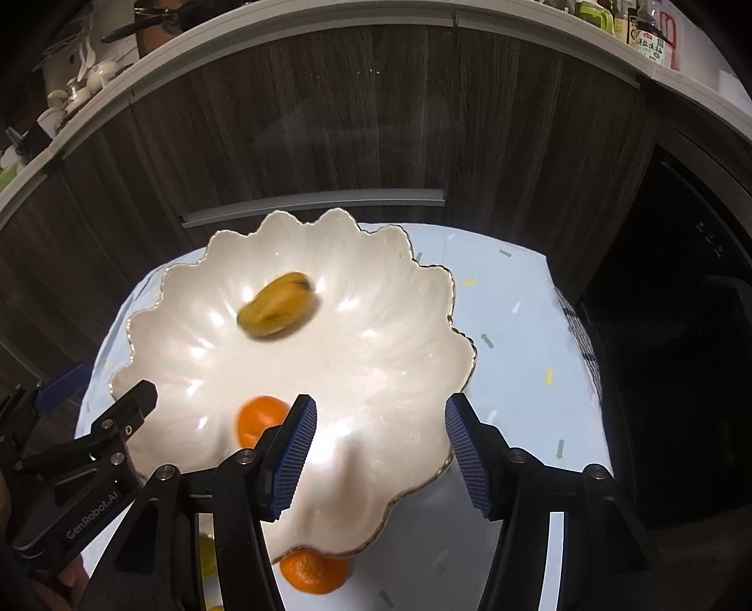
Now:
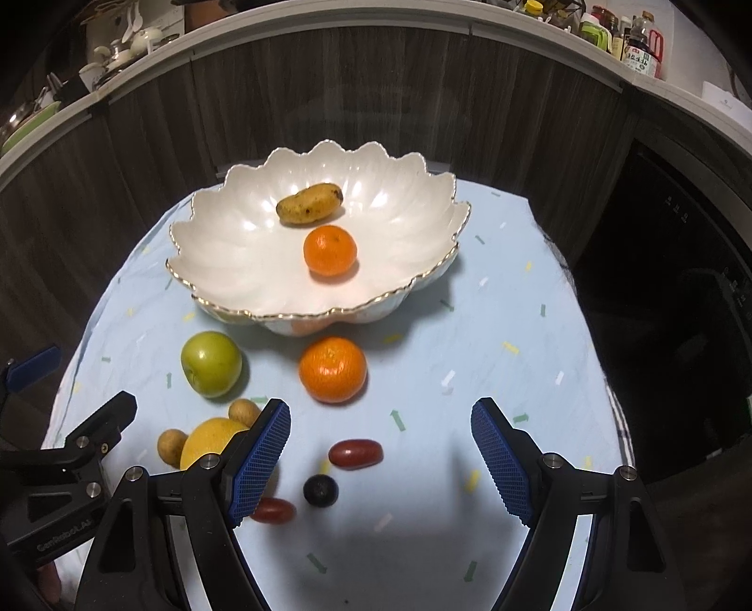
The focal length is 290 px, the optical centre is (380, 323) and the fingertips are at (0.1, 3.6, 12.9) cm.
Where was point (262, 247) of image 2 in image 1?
[222, 376]
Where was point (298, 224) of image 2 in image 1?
[264, 337]
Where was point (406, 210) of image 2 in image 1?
[389, 310]
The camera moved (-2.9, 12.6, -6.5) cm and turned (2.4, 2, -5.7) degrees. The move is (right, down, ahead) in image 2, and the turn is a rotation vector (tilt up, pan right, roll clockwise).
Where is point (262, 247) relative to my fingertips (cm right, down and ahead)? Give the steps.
Same point in image 1: (222, 376)
Lens distortion: too large to triangulate
Depth ≈ 28.5 cm
Right of the camera ≈ -12.7 cm
Down from the camera ≈ -8.2 cm
Offset = (right, down, depth) - fingertips = (-12.7, -8.2, 28.5) - (0.1, 3.6, 12.9) = (-12.8, -11.8, 15.6) cm
Between the fingers? no
